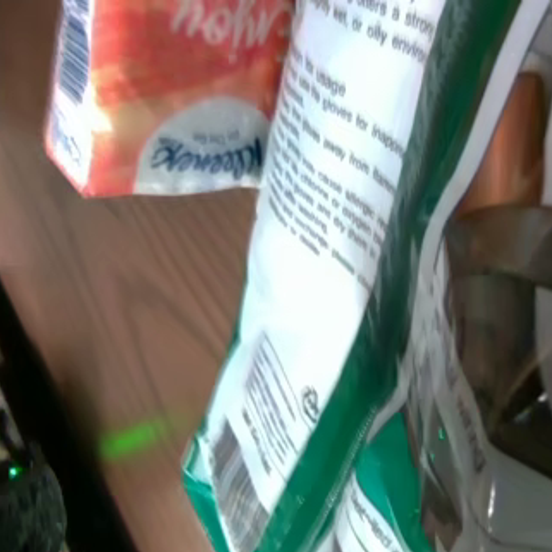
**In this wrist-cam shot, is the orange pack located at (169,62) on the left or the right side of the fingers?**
Left.

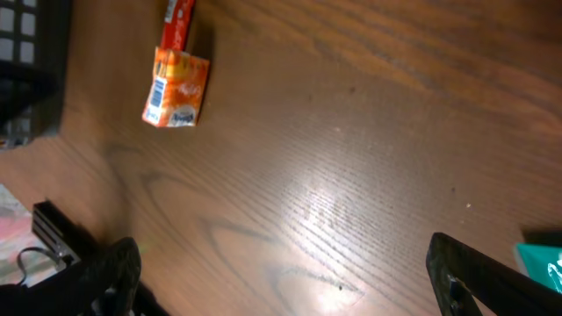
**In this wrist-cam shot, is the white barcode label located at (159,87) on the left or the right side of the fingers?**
Left.

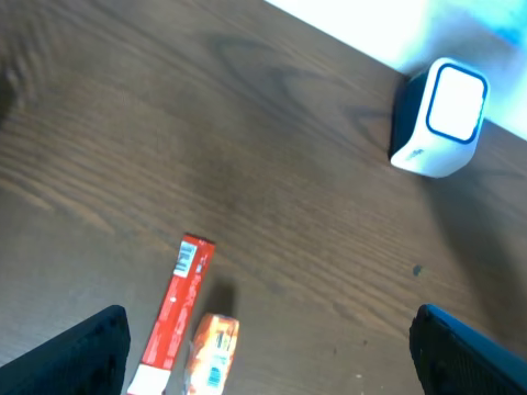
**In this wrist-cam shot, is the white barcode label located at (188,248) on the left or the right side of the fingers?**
Left.

